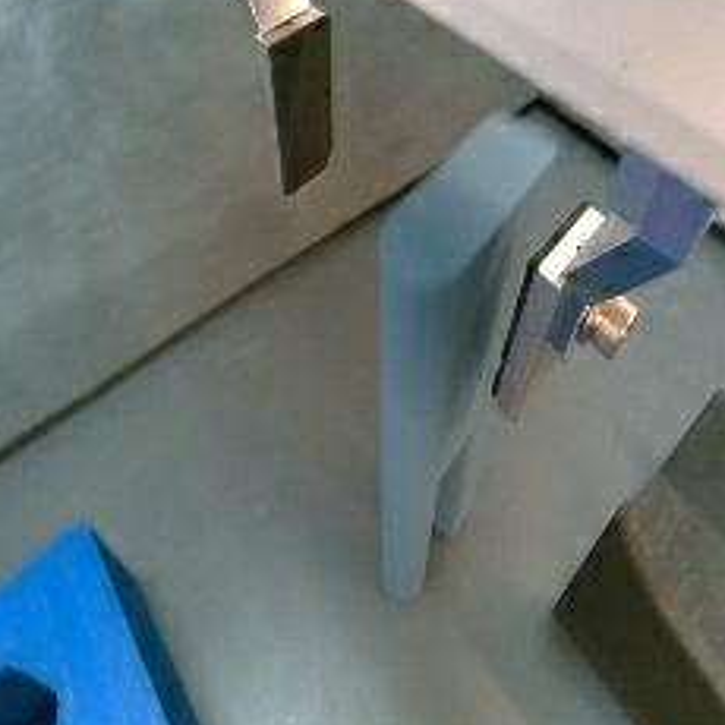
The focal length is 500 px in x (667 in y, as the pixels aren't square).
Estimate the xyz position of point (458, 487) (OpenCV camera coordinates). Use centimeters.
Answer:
(4.0, 3.9, 20.4)

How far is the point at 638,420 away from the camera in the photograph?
0.259m

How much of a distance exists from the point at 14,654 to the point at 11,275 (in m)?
0.151

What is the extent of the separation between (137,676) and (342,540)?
3.87 inches

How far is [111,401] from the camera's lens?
27.6cm

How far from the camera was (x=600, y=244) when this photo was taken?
0.093 meters

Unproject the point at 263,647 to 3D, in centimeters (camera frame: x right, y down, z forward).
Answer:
(-4.3, 9.2, 21.3)

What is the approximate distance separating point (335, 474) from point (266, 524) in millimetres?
39

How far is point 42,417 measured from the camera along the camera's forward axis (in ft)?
0.856

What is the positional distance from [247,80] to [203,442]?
16.3 centimetres

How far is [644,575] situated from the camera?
15.6 cm

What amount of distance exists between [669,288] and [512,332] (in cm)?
24.1

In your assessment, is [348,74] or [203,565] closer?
[203,565]

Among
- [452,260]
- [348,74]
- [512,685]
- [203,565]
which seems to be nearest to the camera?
[452,260]

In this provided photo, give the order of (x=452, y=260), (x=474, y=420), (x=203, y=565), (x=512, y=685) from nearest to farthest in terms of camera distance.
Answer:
(x=452, y=260) → (x=474, y=420) → (x=512, y=685) → (x=203, y=565)

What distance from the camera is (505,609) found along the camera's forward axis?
8.52 inches

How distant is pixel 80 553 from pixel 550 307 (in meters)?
0.175

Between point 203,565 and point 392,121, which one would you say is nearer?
point 203,565

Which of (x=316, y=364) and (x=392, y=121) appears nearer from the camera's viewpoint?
(x=316, y=364)

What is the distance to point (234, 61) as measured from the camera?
0.291 meters

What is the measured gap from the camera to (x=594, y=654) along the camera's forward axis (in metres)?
0.198

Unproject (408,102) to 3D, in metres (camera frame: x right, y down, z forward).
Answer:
(0.032, -0.135, 0.340)

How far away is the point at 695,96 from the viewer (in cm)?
5.8
